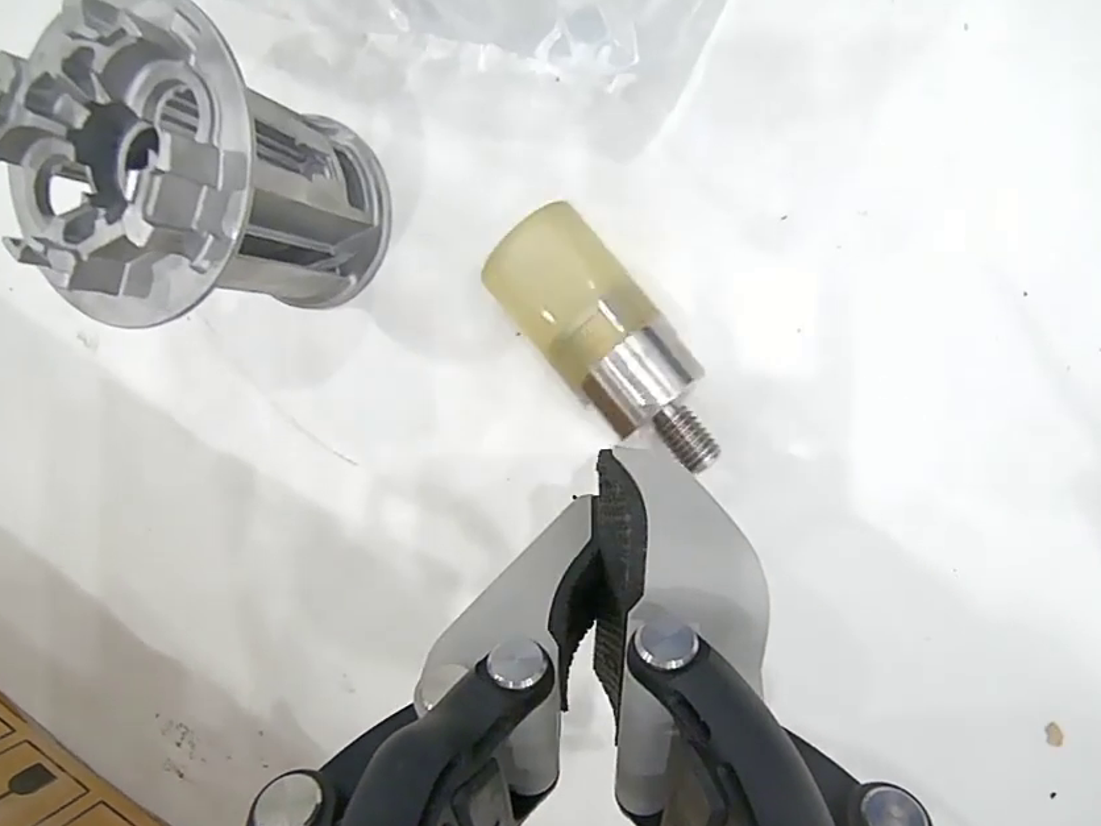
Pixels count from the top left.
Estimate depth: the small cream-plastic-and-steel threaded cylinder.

128 mm

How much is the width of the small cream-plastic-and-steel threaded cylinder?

24 mm

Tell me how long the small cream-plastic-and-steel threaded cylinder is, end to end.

62 mm

